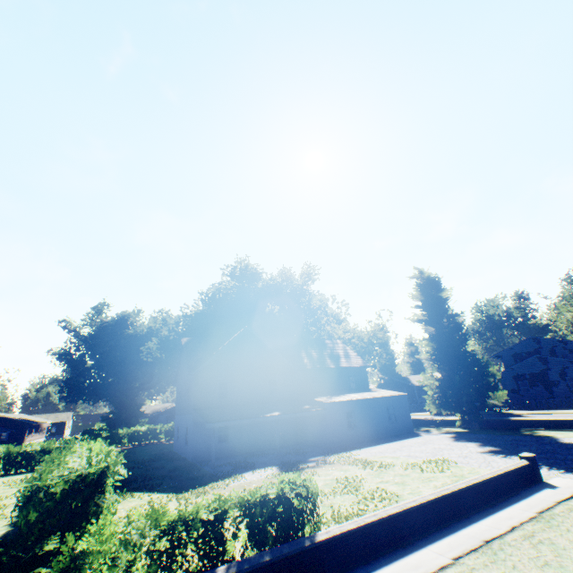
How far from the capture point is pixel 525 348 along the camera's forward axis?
47781 millimetres

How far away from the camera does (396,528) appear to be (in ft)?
24.9

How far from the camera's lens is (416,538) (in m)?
7.64

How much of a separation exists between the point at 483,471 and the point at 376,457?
639 cm

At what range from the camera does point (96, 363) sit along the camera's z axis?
61125 mm

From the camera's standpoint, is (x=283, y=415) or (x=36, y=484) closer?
(x=36, y=484)

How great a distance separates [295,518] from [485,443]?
1771 centimetres

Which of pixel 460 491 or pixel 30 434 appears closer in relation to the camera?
pixel 460 491

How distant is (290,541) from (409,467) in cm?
1098

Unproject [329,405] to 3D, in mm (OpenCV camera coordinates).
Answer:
(3775, 10313, 24906)

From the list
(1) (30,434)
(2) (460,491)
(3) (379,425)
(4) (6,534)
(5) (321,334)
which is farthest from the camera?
(1) (30,434)

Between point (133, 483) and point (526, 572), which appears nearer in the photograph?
point (526, 572)

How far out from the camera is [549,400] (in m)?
33.9

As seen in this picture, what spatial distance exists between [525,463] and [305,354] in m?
23.9

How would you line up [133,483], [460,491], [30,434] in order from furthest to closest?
[30,434], [133,483], [460,491]

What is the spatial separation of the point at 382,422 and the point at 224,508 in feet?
78.8

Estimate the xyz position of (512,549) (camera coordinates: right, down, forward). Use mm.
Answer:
(5311, 6173, 6730)

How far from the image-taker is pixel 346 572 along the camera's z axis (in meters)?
6.48

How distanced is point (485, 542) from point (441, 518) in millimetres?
1338

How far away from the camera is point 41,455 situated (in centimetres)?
2730

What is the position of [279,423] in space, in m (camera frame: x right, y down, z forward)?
(-0.64, 13.07, 27.42)

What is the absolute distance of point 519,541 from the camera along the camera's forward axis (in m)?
7.04

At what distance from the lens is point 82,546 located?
5.44m
